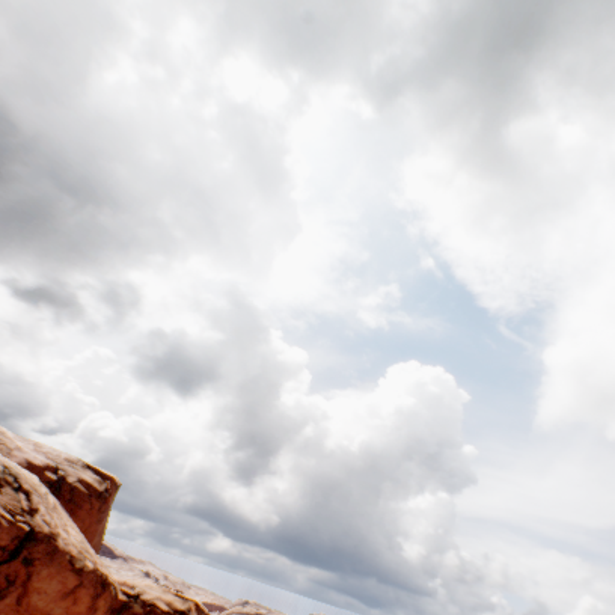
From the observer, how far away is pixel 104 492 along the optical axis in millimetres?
39335

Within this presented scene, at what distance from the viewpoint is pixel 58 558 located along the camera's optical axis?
28.4 meters

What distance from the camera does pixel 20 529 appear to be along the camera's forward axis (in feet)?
87.7

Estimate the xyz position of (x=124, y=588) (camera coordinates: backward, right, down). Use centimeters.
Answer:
(-4526, -1753, 2766)

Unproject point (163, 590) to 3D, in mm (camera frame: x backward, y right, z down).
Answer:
(-49828, -15274, 30850)

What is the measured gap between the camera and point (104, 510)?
129ft

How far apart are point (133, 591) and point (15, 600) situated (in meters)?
22.8

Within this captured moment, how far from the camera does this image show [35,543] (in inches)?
1088

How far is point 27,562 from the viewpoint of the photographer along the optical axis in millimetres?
26968

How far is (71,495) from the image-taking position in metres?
36.3

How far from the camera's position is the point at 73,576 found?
28.8m

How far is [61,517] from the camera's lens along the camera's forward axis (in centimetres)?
3174

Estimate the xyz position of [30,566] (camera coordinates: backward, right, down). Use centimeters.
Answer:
(-2704, -1543, 1487)

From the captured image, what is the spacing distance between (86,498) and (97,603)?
9.41 metres
